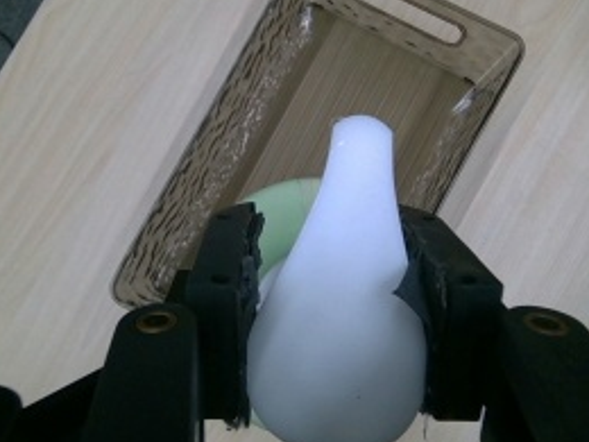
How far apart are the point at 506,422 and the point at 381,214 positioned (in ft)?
0.140

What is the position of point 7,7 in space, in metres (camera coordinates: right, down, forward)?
(-0.619, -0.460, 1.035)

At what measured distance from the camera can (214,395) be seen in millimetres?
82

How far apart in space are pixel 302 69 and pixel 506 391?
34.1 cm

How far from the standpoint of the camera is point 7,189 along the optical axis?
0.386 metres

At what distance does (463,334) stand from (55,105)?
39.6 centimetres

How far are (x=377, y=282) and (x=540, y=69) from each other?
0.359 meters

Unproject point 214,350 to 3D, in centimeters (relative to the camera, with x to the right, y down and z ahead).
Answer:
(-1.3, 2.1, 7.9)

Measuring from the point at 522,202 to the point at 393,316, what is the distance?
325 mm

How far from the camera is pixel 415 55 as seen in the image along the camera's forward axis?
0.380 meters

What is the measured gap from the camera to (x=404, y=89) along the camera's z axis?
0.378 m

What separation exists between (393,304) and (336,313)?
10 millimetres

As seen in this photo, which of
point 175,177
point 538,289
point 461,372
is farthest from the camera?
point 538,289

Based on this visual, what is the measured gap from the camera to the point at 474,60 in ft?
1.132

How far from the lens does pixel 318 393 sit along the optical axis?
0.081 m

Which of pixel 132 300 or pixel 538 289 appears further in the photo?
pixel 538 289

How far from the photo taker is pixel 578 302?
1.199 feet

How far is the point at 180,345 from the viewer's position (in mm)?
66

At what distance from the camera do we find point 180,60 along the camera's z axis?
1.274 ft

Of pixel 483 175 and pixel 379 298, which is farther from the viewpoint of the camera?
pixel 483 175

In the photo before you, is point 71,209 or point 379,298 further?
point 71,209

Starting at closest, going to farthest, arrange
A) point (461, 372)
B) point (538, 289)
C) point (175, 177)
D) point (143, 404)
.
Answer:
point (143, 404) → point (461, 372) → point (175, 177) → point (538, 289)

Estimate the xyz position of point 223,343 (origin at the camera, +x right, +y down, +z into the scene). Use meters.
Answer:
(-0.012, 0.020, 0.079)
